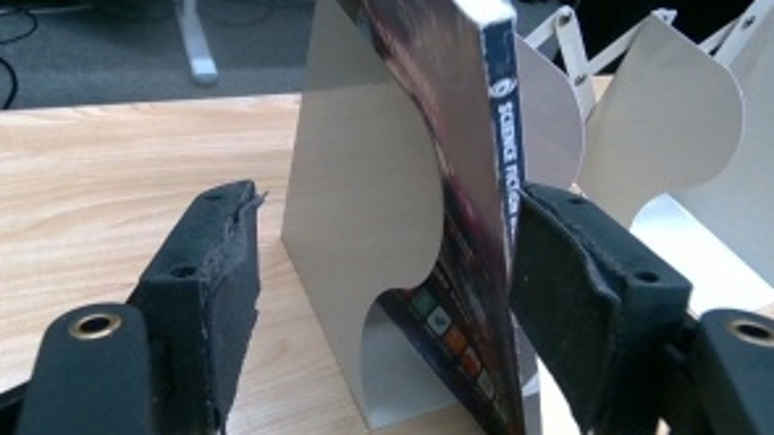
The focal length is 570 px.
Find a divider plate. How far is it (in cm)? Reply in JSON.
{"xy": [352, 205], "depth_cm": 26.4}
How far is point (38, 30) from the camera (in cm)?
162.8
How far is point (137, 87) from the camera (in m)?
1.51
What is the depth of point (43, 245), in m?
0.33
